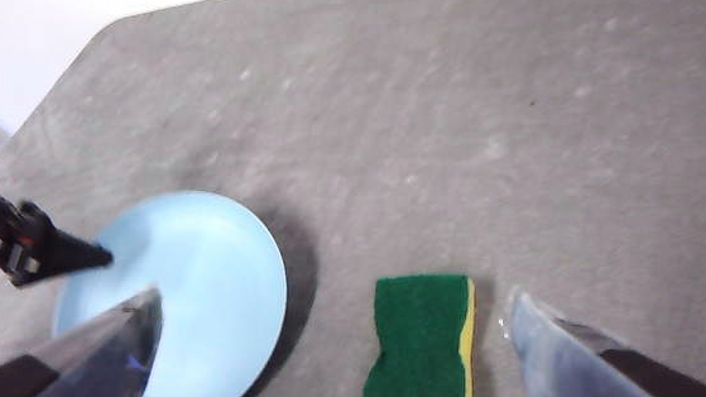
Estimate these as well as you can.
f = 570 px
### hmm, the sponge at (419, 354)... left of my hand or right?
Right.

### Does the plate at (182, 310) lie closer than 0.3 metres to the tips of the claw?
No.

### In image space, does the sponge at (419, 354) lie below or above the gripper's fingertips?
Below.

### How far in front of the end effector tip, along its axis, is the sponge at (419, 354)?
18.5 centimetres.

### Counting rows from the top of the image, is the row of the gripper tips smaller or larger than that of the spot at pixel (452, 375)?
Smaller.

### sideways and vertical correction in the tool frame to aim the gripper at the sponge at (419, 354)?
Right 5.3 centimetres and down 15.3 centimetres.

